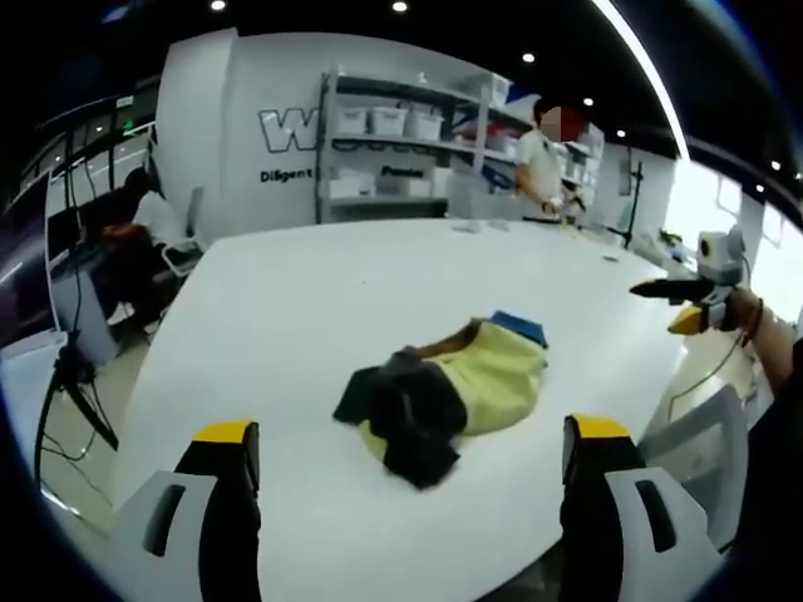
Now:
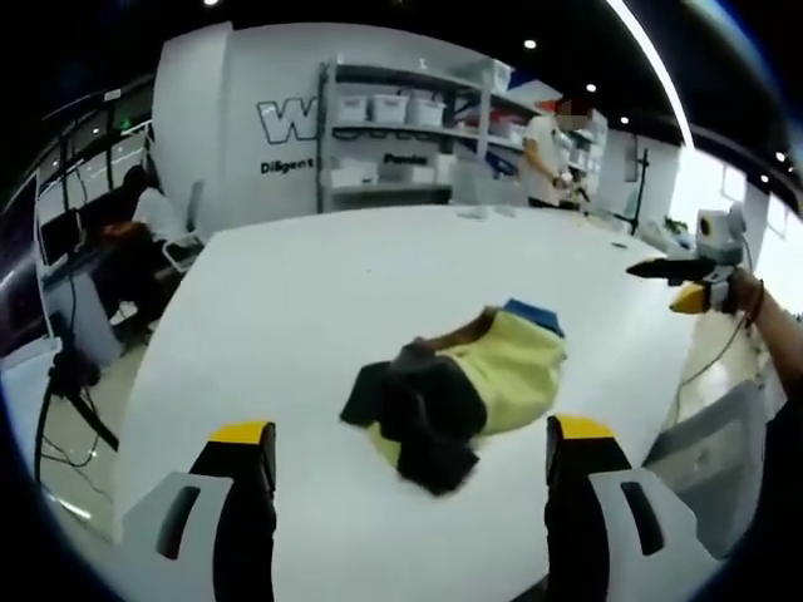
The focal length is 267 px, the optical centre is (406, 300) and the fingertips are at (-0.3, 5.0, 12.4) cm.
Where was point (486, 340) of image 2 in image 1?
[471, 349]
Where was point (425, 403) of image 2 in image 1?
[410, 406]
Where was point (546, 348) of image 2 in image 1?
[526, 356]
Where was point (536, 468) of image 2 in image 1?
[515, 467]
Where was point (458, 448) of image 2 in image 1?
[441, 446]
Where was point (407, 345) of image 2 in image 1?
[397, 352]
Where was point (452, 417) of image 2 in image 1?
[435, 418]
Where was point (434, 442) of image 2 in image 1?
[419, 440]
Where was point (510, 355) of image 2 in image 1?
[492, 363]
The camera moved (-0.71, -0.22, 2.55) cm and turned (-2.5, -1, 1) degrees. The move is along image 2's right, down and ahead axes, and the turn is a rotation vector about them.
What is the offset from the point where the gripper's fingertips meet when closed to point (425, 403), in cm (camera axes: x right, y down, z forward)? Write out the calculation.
Match in image 1: (410, 406)
Lens distortion: too large to triangulate
Depth ≈ 22.4 cm
Right of the camera ≈ 1.6 cm
Down from the camera ≈ 9.2 cm
From the fingertips = (right, down, depth) − fingertips = (1.6, 9.2, 22.4) − (-0.3, 5.0, 12.4) = (1.9, 4.2, 10.0) cm
Between the fingers? no
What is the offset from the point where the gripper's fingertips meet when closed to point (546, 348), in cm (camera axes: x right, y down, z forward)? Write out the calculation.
Match in image 1: (526, 356)
Lens distortion: too large to triangulate
Depth ≈ 30.3 cm
Right of the camera ≈ 17.8 cm
Down from the camera ≈ 6.1 cm
From the fingertips = (right, down, depth) − fingertips = (17.8, 6.1, 30.3) − (-0.3, 5.0, 12.4) = (18.1, 1.1, 17.9) cm
Between the fingers? no
